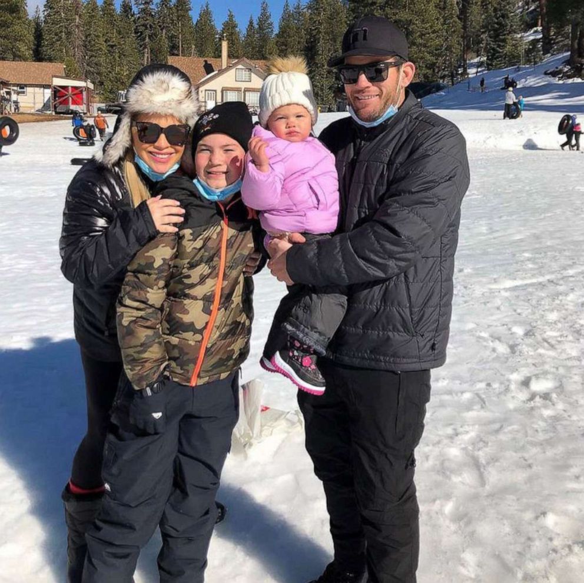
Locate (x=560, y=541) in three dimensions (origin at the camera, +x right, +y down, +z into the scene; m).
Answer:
(1.21, 1.12, 2.60)

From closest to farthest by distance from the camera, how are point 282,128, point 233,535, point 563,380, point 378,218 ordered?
point 378,218 < point 282,128 < point 233,535 < point 563,380

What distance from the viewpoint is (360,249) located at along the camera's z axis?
73.6 inches

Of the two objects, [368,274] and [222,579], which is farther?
[222,579]

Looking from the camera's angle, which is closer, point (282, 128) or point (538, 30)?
point (282, 128)

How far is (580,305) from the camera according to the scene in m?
5.50

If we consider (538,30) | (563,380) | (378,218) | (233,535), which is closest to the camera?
(378,218)

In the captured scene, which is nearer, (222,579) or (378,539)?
(378,539)

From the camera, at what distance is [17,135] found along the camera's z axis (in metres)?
20.0

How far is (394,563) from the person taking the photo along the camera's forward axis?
2.11 metres

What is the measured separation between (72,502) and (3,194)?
12071mm

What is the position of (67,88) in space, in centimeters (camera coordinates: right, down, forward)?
(-1875, -1698, 4834)

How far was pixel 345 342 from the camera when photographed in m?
2.08

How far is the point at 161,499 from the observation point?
2.17 metres

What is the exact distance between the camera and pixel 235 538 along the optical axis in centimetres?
278

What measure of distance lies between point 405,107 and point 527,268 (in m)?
5.38

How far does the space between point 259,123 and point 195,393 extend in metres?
1.10

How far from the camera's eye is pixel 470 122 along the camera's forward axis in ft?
84.4

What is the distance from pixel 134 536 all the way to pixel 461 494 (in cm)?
168

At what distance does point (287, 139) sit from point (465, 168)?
686 mm

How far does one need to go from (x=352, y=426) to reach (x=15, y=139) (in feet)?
69.3

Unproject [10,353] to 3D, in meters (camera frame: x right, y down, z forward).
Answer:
(-2.35, 0.51, 4.81)

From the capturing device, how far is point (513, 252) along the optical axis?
300 inches
